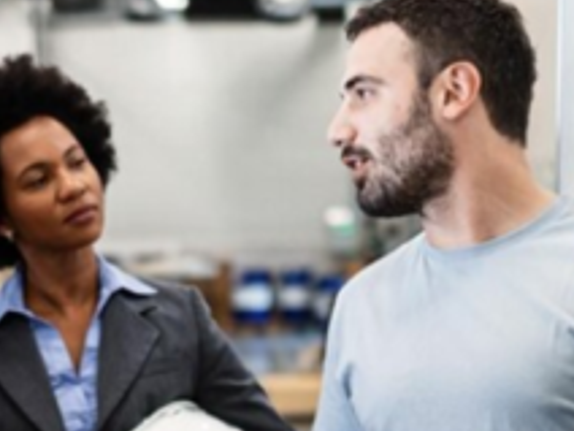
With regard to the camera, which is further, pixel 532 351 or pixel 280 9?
pixel 280 9

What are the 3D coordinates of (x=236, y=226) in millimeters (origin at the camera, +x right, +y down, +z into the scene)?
(-536, 115, 15372)

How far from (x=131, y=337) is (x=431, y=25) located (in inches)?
26.0

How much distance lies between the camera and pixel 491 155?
74.3 inches

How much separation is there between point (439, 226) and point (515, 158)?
0.41 ft

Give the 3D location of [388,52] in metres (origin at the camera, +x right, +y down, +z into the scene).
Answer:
(0.13, -0.21, 1.92)

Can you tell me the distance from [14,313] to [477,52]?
2.62ft

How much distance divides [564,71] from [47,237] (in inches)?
34.3

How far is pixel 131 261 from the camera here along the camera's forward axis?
46.3 feet

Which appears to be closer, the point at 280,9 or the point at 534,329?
the point at 534,329

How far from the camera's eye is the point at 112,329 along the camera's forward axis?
221cm

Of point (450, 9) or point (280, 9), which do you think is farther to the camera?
point (280, 9)

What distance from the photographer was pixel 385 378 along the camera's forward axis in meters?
1.87

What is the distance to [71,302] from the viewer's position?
2276 mm

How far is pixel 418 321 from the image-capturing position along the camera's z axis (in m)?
1.87

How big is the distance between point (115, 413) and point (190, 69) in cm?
1348

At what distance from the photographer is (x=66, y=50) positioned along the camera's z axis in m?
15.3

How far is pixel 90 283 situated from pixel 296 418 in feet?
21.2

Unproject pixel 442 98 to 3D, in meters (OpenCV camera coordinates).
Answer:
(0.19, -0.14, 1.88)

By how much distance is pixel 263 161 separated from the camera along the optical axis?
15489mm

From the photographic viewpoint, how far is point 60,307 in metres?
2.27
